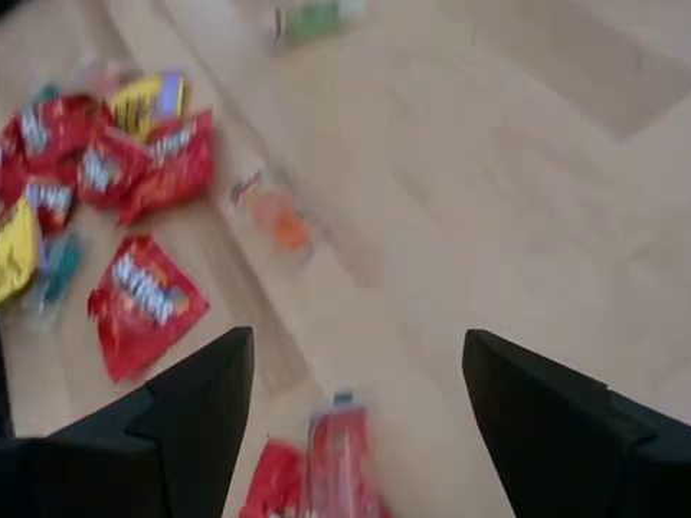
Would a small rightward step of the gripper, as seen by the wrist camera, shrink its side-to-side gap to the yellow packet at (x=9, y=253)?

No

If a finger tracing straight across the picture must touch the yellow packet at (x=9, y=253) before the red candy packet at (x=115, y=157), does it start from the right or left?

Left

